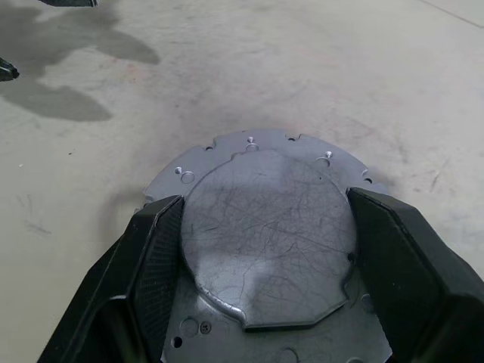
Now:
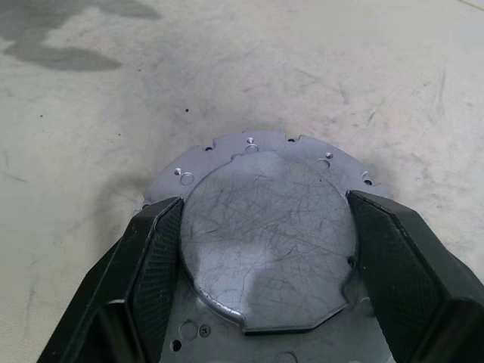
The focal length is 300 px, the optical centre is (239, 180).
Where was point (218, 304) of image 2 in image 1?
moved
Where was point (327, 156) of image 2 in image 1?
moved
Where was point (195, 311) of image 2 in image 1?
moved
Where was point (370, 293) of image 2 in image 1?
on the gripper
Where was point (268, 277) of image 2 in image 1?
moved
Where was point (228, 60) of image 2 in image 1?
[273, 100]
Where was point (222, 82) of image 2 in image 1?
[267, 125]
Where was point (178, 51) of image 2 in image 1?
[218, 87]
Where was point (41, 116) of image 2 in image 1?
[69, 150]
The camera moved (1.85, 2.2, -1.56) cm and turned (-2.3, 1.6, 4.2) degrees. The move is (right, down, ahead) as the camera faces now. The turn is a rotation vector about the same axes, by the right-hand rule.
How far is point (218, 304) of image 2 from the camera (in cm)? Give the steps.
Same point in image 1: it moved, so can't triangulate
Estimated depth ≈ 8.1 cm
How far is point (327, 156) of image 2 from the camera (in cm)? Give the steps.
Same point in image 1: it moved, so can't triangulate
Estimated depth ≈ 11.7 cm
